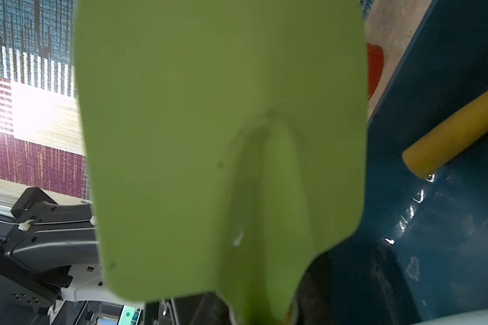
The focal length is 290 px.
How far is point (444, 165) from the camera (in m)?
0.254
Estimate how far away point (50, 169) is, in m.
0.732
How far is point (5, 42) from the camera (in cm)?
60.1
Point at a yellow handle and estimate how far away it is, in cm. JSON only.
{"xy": [434, 150], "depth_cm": 23.1}
